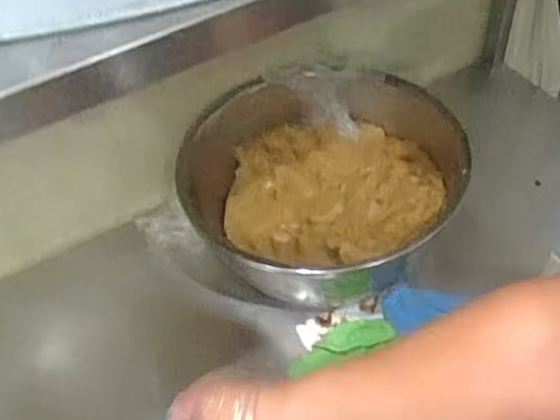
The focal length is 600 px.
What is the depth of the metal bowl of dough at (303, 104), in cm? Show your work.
Endpoints: (175, 184), (468, 184)
Real size: about 37.9 cm
Apparent size = 468 - 175 = 293 px
Distance = focal length * real size / apparent size = 600 * 37.9 / 293 = 77.6 cm
